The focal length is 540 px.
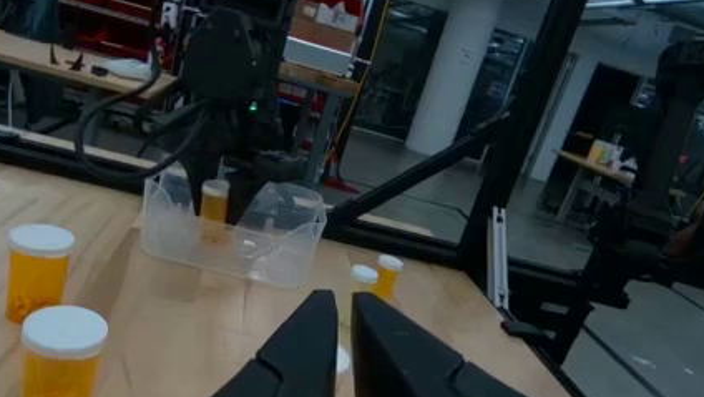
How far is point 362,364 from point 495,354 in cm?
53.5

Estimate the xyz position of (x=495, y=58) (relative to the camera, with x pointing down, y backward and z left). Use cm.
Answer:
(-130.9, -530.7, -133.9)

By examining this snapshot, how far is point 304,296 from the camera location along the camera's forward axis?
1.865ft

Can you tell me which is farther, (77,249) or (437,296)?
(437,296)

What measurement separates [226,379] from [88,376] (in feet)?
0.40

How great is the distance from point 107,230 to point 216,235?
13.2cm

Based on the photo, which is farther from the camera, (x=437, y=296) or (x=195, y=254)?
(x=437, y=296)

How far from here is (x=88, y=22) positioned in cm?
329.3

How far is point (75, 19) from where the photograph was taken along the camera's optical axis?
10.712 feet

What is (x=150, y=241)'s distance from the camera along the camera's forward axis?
0.54m

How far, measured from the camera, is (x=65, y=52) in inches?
91.69

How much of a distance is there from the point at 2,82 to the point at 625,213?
3732mm

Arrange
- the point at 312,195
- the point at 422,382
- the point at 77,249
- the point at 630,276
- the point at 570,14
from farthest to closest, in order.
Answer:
the point at 630,276, the point at 570,14, the point at 312,195, the point at 77,249, the point at 422,382

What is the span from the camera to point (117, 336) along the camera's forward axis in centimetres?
39.0

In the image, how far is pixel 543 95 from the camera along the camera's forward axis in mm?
783

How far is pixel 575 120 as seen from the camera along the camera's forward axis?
5288mm

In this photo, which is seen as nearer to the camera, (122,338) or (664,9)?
(122,338)

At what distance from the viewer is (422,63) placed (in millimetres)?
5241

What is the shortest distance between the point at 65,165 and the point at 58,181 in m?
0.04

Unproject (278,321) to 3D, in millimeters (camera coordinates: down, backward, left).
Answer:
(116, -496, 70)

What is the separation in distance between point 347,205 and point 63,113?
3245 millimetres

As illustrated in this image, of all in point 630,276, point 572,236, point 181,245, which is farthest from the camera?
point 572,236

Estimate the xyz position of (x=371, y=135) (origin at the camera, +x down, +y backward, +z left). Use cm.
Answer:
(-60.0, -527.2, -16.9)
